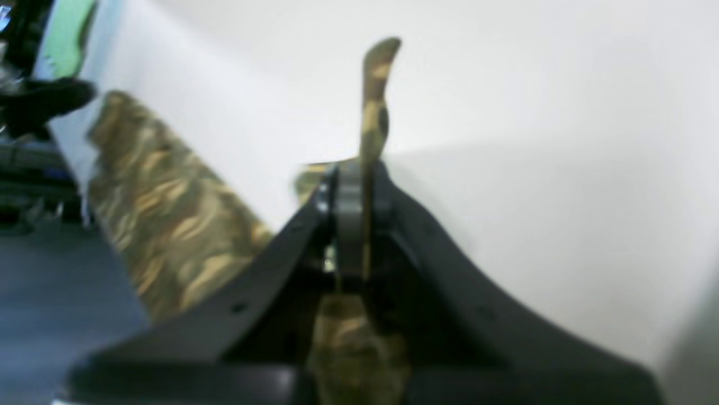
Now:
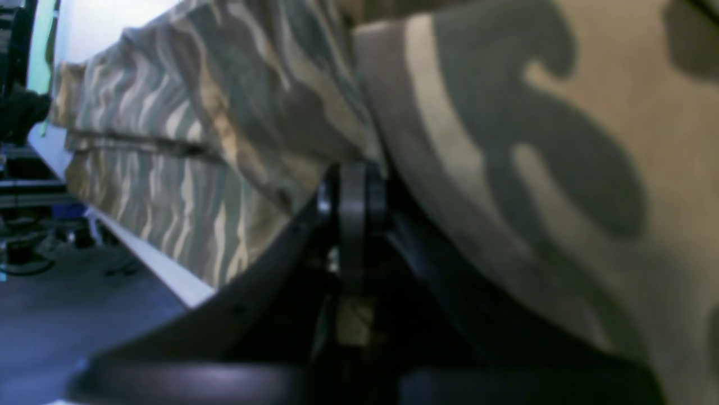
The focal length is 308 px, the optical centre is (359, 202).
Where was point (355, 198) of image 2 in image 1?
moved
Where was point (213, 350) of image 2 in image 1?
on the gripper
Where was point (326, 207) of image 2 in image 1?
on the gripper
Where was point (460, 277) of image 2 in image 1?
on the gripper
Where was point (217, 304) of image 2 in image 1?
on the gripper
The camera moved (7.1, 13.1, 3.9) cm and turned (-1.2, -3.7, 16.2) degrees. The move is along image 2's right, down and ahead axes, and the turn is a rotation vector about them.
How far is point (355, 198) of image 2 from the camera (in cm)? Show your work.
Match in image 1: it moved, so can't triangulate
Estimated depth ~ 9.3 cm
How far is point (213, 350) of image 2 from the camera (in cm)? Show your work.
Match in image 1: it moves with the camera, so can't triangulate
Estimated depth ~ 4.9 cm
